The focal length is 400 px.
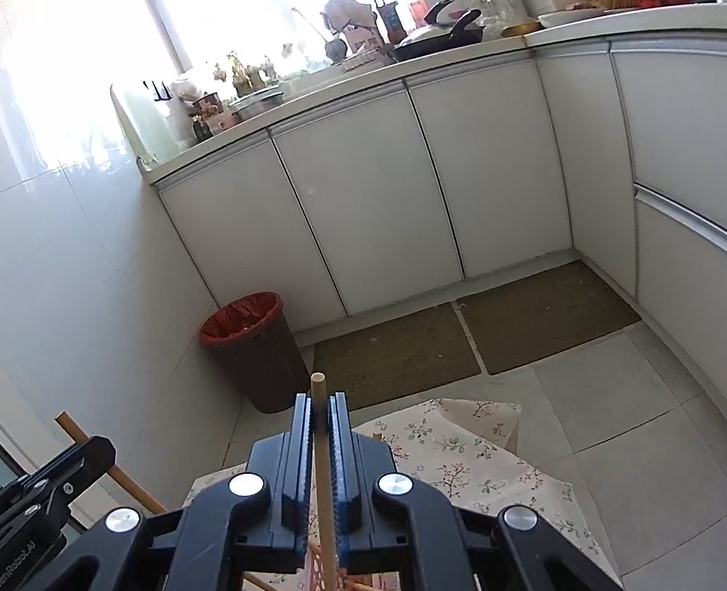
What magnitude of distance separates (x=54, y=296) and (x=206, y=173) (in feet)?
1.956

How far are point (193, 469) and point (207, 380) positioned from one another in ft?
0.934

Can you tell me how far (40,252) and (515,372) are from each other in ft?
3.692

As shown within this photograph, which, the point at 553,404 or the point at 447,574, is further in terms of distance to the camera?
the point at 553,404

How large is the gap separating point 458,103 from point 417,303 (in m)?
0.650

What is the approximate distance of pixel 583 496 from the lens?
0.609 metres

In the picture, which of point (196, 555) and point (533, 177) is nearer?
point (196, 555)

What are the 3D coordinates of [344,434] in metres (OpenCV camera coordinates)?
(-0.004, 0.036, 0.098)

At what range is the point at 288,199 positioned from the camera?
1116mm

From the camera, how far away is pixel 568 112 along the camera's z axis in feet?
2.938

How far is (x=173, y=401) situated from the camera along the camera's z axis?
89.6cm

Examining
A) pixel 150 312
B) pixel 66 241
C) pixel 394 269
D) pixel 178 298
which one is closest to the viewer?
pixel 66 241

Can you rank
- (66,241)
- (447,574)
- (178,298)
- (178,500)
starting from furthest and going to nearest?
1. (178,298)
2. (178,500)
3. (66,241)
4. (447,574)

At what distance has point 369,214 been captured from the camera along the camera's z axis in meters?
1.147

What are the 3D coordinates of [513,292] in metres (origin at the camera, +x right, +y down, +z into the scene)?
(0.494, -0.011, 1.252)

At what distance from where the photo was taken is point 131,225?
0.921 meters

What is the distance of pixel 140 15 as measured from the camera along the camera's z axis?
1179mm

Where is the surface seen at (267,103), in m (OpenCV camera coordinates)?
(-0.343, -0.721, 1.342)

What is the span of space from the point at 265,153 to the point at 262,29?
83.5 cm

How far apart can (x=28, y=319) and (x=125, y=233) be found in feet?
1.343

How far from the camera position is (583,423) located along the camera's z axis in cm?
75.4

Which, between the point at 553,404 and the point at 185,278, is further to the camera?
the point at 185,278

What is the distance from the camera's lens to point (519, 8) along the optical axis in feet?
3.769
